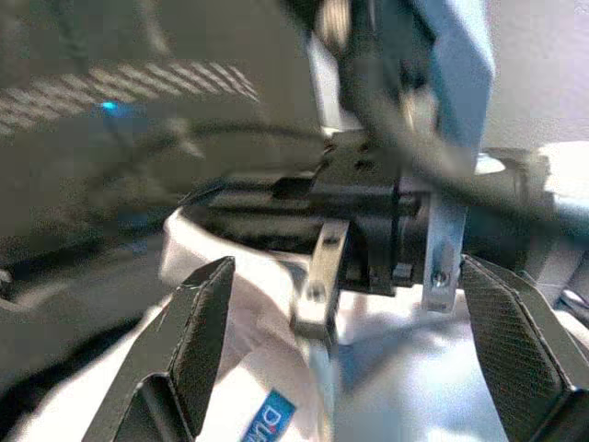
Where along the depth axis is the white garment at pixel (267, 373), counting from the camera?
8 in

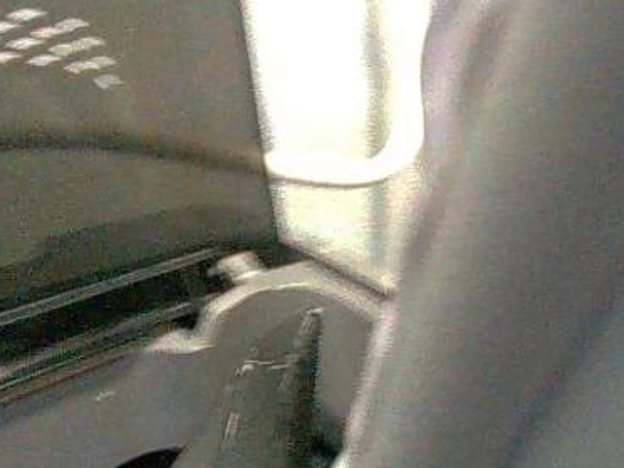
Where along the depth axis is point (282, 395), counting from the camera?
3 in

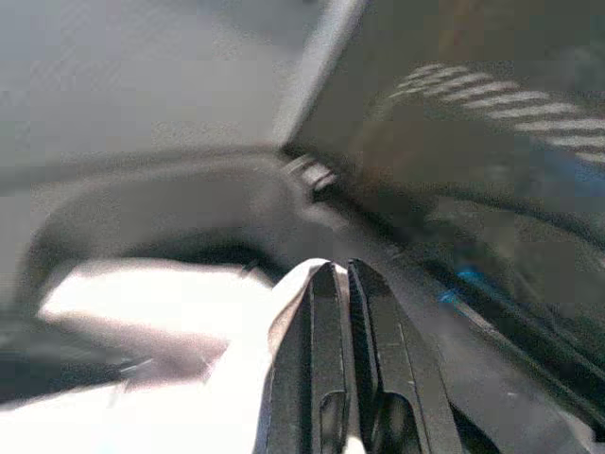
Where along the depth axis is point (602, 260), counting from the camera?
11 in

